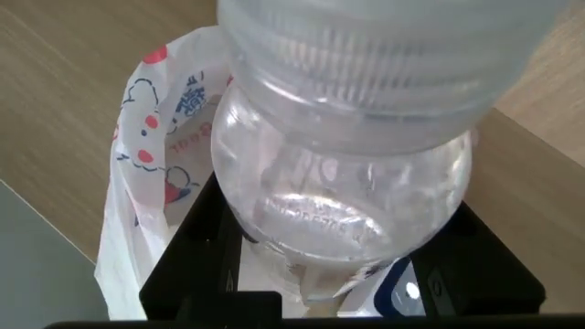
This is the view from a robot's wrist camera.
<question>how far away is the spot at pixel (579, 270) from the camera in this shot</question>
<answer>Approx. 331 millimeters</answer>
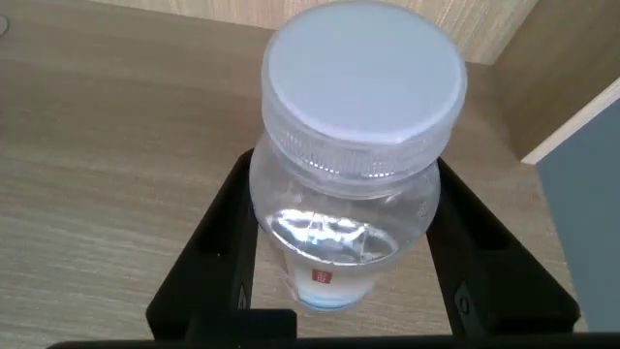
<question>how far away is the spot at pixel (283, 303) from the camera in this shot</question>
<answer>Approx. 219 millimeters</answer>
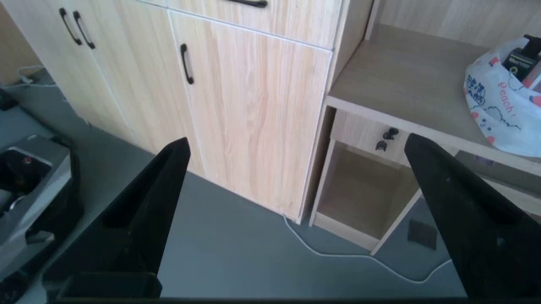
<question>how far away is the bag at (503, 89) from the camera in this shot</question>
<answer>Approx. 539 millimeters</answer>
